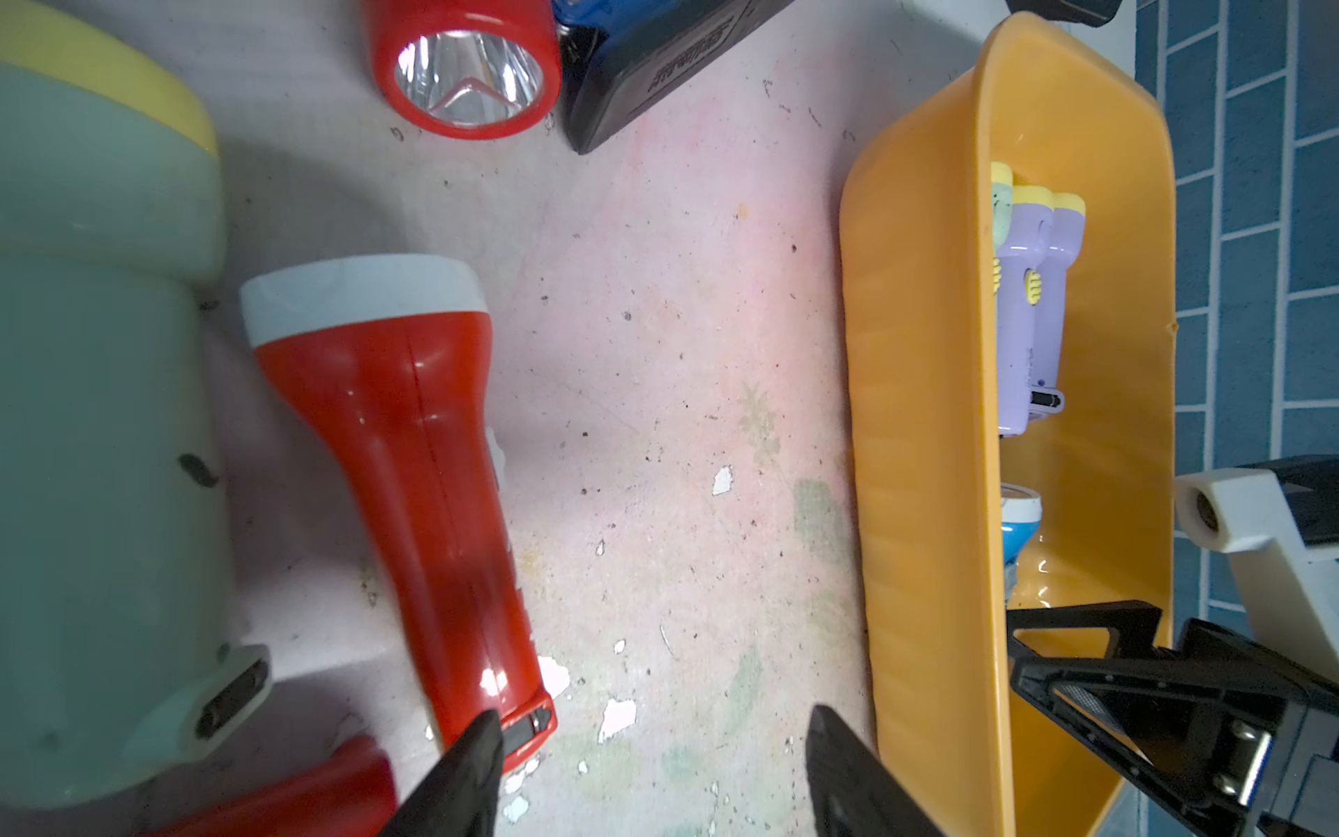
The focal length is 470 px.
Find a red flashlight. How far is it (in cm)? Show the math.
Pixel: (467, 65)
Edges: (372, 69), (561, 69)
Apparent span = 561 − 372 = 189 px
True span ≈ 4.3 cm
Distance from the camera = focal length × true span ÷ apparent span = 470 × 4.3 ÷ 189 = 10.7 cm
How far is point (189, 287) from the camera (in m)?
0.093
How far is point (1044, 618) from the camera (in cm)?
25.9
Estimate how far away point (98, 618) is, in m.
0.079
